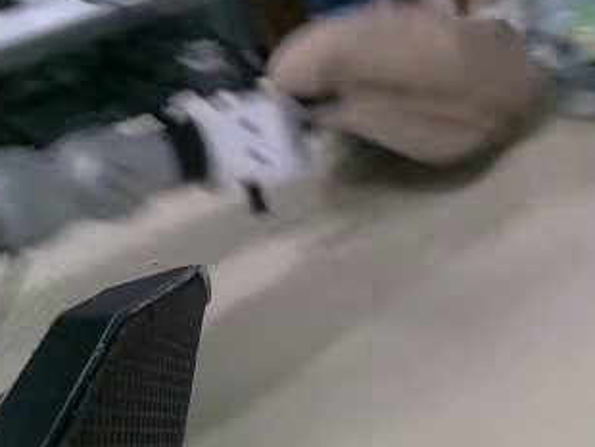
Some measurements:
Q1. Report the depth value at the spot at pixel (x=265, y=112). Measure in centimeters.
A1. Around 48.9 cm

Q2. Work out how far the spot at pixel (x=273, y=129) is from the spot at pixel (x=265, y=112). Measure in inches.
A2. Around 0.5 in

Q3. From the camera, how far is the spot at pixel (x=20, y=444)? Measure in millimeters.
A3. Around 63 mm

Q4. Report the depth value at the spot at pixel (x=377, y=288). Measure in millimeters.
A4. Around 504 mm

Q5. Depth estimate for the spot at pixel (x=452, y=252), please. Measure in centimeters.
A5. Around 51.9 cm

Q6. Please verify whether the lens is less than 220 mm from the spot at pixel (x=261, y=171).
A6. No

